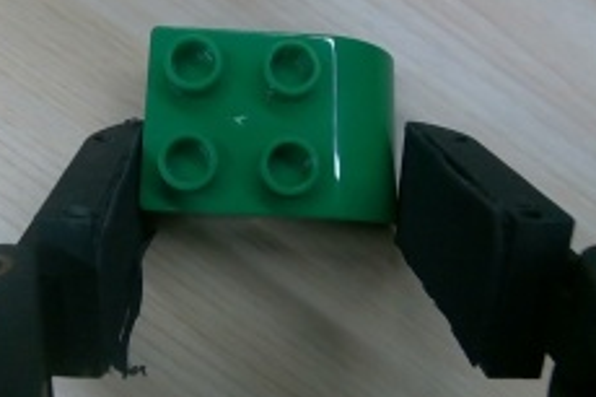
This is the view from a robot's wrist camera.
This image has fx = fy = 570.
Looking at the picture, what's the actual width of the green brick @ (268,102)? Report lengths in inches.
1.1

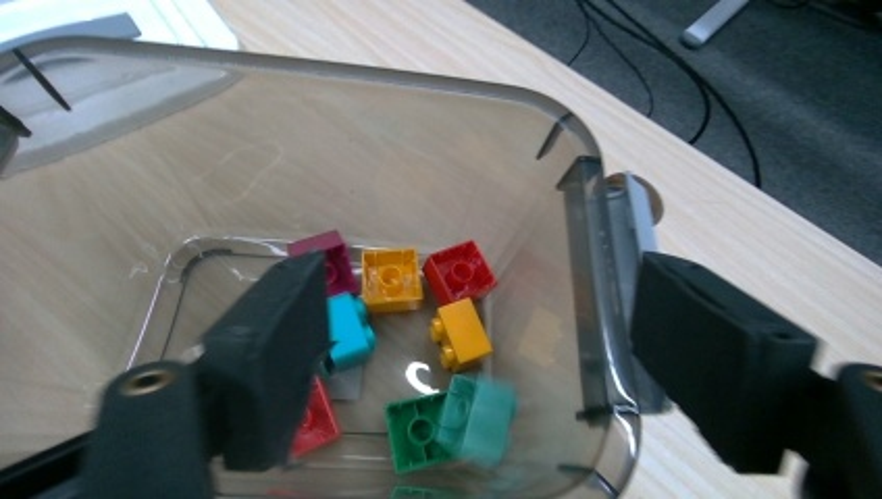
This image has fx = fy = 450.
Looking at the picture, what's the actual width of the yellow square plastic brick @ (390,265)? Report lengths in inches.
1.3

